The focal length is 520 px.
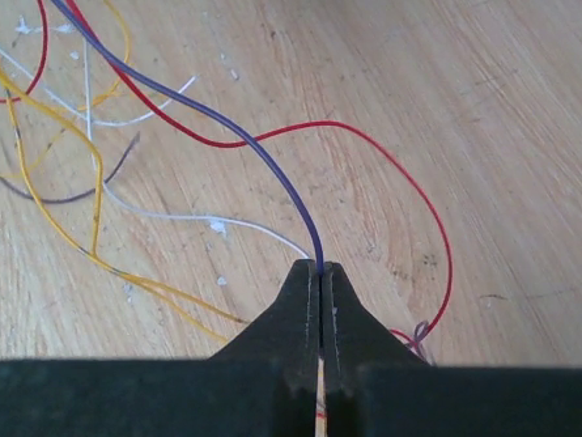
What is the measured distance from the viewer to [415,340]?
0.292m

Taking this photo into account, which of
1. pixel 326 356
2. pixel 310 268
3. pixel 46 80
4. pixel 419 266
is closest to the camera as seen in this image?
pixel 326 356

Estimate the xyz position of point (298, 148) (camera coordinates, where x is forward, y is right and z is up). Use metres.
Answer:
(0.334, 0.006, 0.045)

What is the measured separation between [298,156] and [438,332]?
0.456ft

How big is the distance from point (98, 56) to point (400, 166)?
22.0 cm

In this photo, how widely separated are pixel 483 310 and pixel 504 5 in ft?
0.736

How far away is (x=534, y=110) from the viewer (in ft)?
1.093

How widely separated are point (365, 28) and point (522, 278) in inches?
7.93

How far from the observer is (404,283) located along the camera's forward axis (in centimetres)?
30.3

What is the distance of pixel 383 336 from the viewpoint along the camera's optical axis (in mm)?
90

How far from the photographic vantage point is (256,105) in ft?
1.132

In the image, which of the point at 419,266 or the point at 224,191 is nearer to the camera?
the point at 419,266

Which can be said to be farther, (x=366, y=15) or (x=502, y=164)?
(x=366, y=15)

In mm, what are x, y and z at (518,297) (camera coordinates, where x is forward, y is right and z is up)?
(296, 136, -47)

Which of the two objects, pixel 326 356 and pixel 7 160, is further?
pixel 7 160

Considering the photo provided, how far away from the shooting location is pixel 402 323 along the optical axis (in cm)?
29.6

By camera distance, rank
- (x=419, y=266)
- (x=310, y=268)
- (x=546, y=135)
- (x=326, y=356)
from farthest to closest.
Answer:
1. (x=546, y=135)
2. (x=419, y=266)
3. (x=310, y=268)
4. (x=326, y=356)

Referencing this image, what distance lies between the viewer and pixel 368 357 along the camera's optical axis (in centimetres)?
8.0

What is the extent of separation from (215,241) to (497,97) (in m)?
0.210

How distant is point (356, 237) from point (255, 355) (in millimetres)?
236

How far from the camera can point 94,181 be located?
334mm

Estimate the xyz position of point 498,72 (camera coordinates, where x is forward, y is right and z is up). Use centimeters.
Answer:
(34.4, 14.4, 10.1)

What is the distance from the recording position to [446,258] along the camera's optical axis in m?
0.306
